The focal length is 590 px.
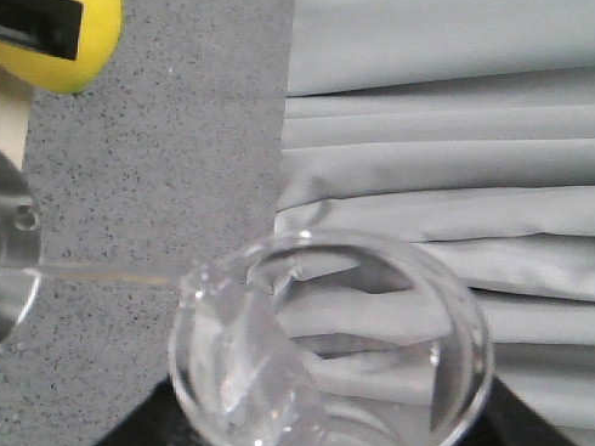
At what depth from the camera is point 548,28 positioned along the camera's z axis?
51.9 centimetres

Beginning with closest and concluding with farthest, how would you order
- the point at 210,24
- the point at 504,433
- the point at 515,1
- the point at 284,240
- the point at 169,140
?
1. the point at 504,433
2. the point at 284,240
3. the point at 169,140
4. the point at 210,24
5. the point at 515,1

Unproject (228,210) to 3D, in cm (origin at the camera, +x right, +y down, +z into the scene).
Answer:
(-5.8, -1.0, 51.2)

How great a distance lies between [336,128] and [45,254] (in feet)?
1.074

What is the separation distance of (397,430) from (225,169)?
0.393m

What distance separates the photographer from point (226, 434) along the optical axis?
89 millimetres

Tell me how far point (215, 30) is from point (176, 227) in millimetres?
162

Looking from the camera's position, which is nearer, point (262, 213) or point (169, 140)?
point (169, 140)

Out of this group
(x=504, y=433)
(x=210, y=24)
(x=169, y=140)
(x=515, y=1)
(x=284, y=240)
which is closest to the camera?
(x=504, y=433)

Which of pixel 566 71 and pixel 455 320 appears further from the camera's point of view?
pixel 566 71

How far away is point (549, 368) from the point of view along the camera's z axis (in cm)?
49.3

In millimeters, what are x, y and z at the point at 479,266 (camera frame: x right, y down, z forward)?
(154, 37, 495)

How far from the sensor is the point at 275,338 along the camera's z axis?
131mm

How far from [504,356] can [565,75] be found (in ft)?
0.859

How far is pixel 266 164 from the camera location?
1.888 feet

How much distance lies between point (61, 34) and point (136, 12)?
0.728 ft

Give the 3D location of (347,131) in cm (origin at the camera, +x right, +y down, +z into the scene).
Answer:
(4.9, -8.9, 58.0)

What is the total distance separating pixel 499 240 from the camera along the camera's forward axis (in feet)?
1.636

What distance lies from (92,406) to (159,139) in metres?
0.179

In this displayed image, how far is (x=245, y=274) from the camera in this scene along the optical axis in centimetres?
11.7

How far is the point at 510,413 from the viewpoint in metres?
0.087

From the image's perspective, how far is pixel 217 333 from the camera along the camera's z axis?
0.111m

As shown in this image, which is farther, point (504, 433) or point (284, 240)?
point (284, 240)
